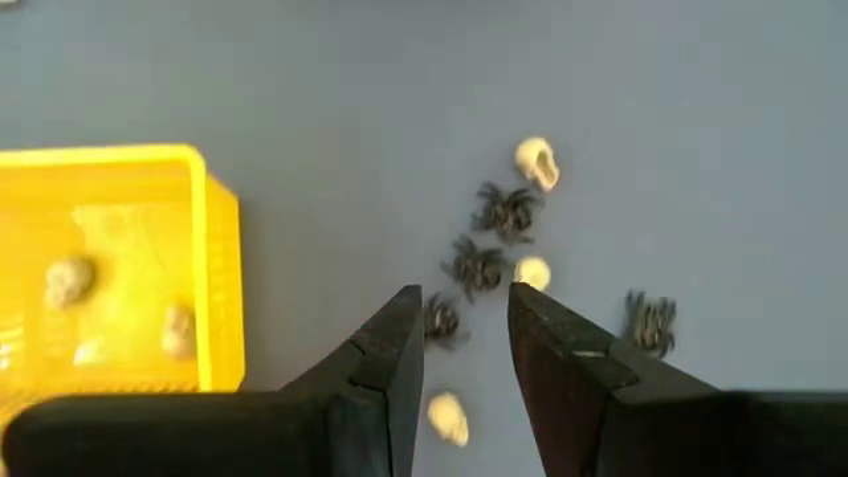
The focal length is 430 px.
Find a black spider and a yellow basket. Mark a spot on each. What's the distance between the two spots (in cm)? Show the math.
Black spider: at (478, 264), depth ≈ 20.7 cm
Yellow basket: at (125, 206), depth ≈ 21.1 cm
Gap across the image ≈ 17.7 cm
Depth gap = 21.1 - 20.7 = 0.4 cm
Total distance = sqrt(gap across the image^2 + depth gap^2) = sqrt(17.7^2 + 0.4^2) = 17.7 cm
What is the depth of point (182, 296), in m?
0.209
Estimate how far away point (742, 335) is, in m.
0.200
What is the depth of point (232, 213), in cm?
19.8
